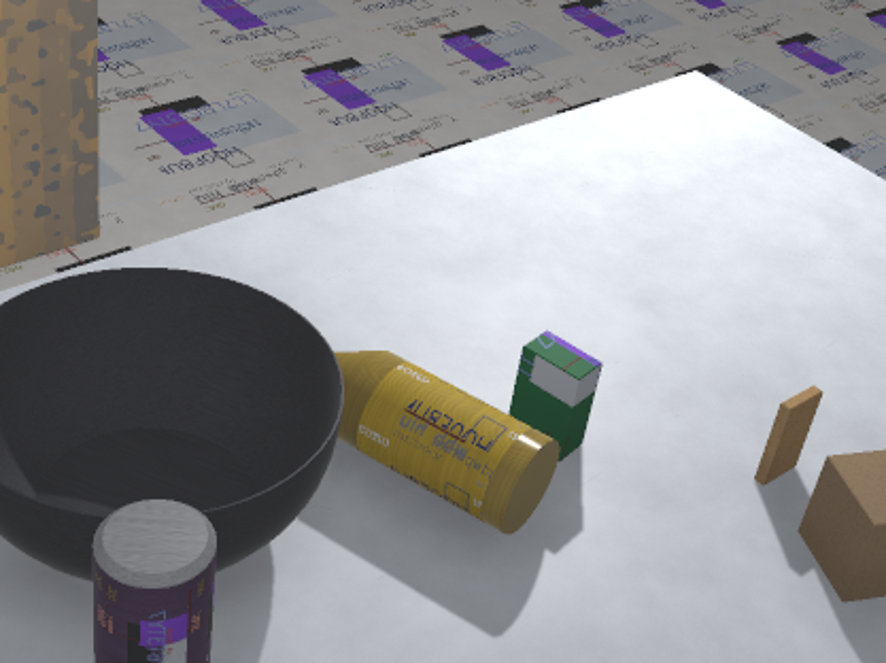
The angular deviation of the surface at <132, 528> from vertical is 90°.
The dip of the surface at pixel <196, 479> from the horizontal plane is 0°.
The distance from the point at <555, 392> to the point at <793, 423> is 15.3 cm.
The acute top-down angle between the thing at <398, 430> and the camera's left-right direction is 34°.
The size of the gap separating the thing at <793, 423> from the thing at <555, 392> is 11.4 cm.
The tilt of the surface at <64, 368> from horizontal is 60°.
